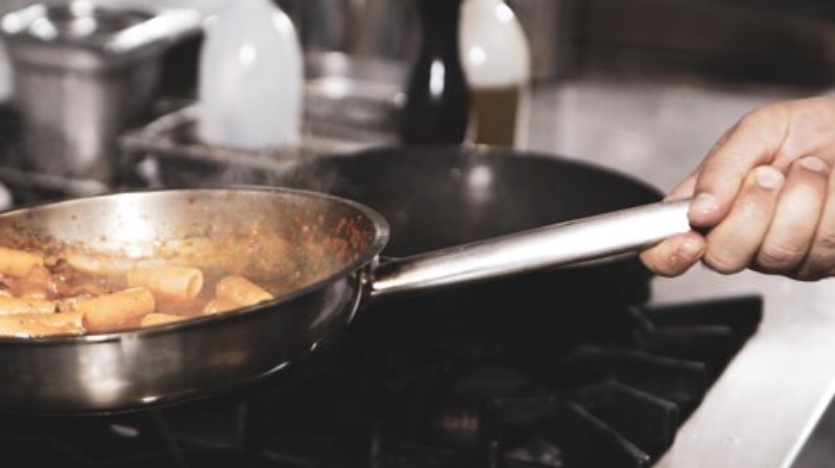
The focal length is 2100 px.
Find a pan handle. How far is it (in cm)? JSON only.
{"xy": [533, 250], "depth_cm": 106.2}
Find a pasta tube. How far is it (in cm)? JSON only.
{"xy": [31, 324], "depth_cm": 106.1}
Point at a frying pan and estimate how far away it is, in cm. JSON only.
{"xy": [218, 338], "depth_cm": 98.8}
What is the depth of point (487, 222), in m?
1.46
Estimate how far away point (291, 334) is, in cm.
102.2
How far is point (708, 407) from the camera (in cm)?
126.3
